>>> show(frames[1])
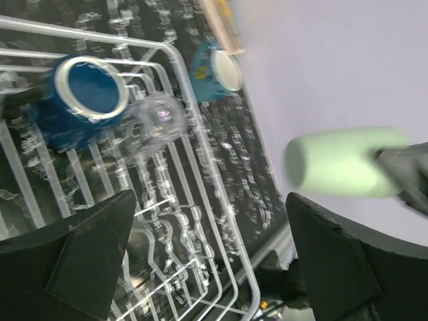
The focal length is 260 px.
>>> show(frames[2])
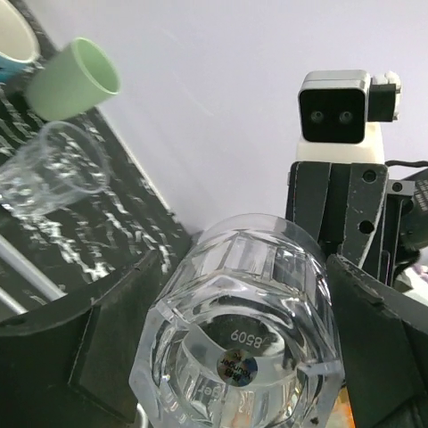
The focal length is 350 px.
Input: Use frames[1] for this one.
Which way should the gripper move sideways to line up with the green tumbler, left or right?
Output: right
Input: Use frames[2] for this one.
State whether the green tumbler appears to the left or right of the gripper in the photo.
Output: left
